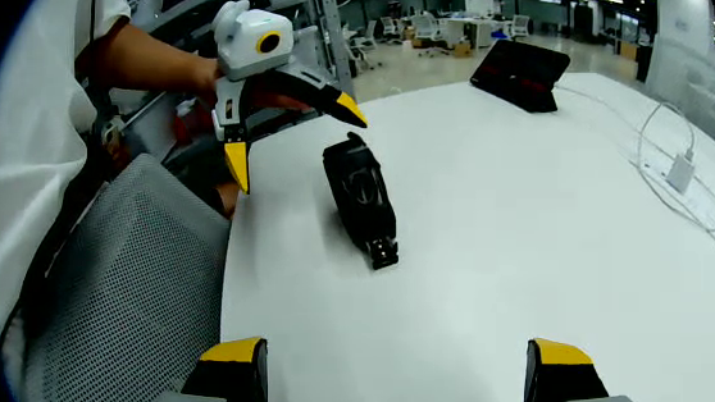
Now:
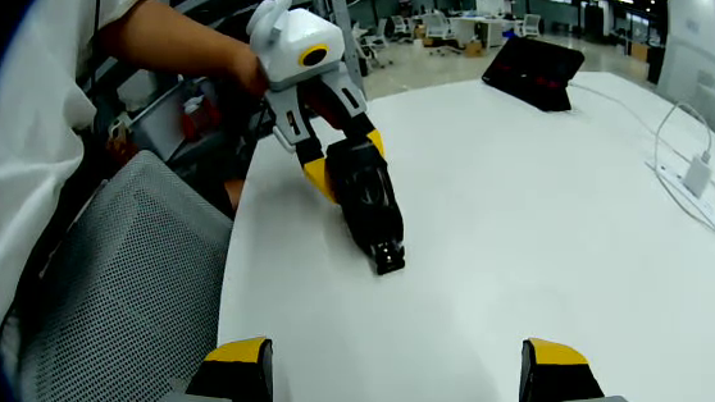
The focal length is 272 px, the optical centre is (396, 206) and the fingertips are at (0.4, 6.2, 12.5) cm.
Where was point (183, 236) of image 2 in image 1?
[183, 237]
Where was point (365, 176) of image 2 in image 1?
[361, 176]
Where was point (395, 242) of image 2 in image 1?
[388, 238]
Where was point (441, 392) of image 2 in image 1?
[436, 388]
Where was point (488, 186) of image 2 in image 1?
[477, 185]
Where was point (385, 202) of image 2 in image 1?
[378, 202]
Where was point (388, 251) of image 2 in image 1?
[383, 247]
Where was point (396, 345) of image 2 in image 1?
[391, 338]
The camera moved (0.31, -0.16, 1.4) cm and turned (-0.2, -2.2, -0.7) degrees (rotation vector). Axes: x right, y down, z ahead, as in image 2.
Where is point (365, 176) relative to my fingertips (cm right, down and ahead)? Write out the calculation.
In image 1: (361, 176)
Lens distortion: small
Without the rotation = (361, 176) rotated by (0.2, 2.2, 0.7) degrees = (372, 175)
Shift in x = 372 - 365 = 7 px, too small to triangulate
Estimated depth ~ 20.8 cm
Right of the camera = (x - centre x) * depth / focal length = (365 - 396) * 20.8 / 272 = -2.4 cm
Down from the camera = (y - centre y) * depth / focal length = (176 - 206) * 20.8 / 272 = -2.3 cm
From the fingertips = (right, down, depth) - fingertips = (-2.4, -2.3, 20.8) - (0.4, 6.2, 12.5) = (-2.8, -8.5, 8.3) cm
Between the fingers? no
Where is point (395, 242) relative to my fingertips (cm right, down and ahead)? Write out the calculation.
In image 1: (388, 238)
Lens distortion: small
Without the rotation = (388, 238) rotated by (0.2, 2.2, 0.7) degrees = (398, 237)
Shift in y = 237 - 242 = -5 px, too small to triangulate
Estimated depth ~ 22.0 cm
Right of the camera = (x - centre x) * depth / focal length = (395 - 396) * 22.0 / 272 = -0.1 cm
Down from the camera = (y - centre y) * depth / focal length = (242 - 206) * 22.0 / 272 = 2.9 cm
From the fingertips = (right, down, depth) - fingertips = (-0.1, 2.9, 22.0) - (0.4, 6.2, 12.5) = (-0.5, -3.3, 9.5) cm
Between the fingers? no
